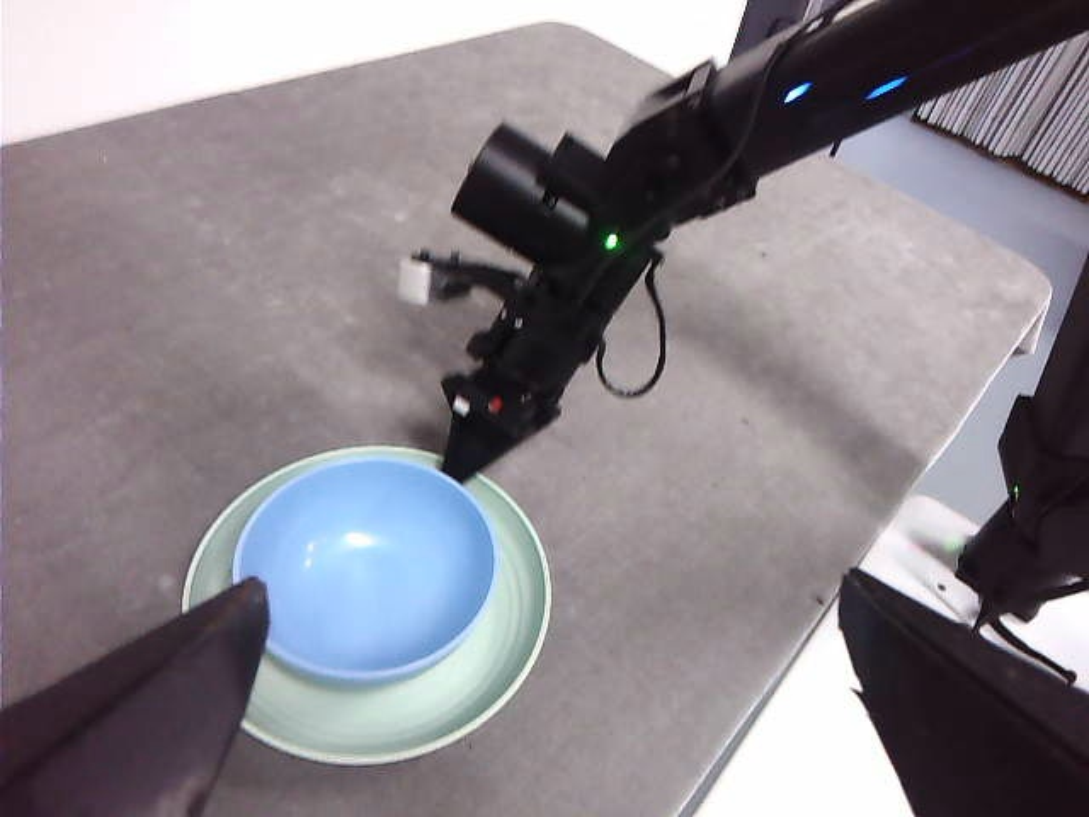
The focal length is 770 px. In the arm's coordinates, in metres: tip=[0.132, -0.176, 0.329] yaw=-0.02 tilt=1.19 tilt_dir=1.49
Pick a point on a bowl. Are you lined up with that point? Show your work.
Bowl: at (361, 571)
Spot straight below the gripper: below the picture
Offset right in the picture ≈ -0.076 m
Offset up in the picture ≈ 0.210 m
Picture right, in the arm's axes = (cos(yaw), sin(yaw)) = (cos(-0.02), sin(-0.02)) = (1.000, -0.020)
Picture up, in the arm's axes = (-sin(yaw), cos(yaw)) = (0.020, 1.000)
Move = offset right * picture right + offset up * picture up = -0.076 * (1.000, -0.020) + 0.210 * (0.020, 1.000) = (-0.072, 0.212) m
Target = tip + move = (0.132, -0.176) + (-0.072, 0.212) = (0.060, 0.036) m
Distance to move = sqrt((-0.072)^2 + 0.212^2) = 0.224 m
Lined up (within 0.02 m)? 0.224 >= 0.02, so no
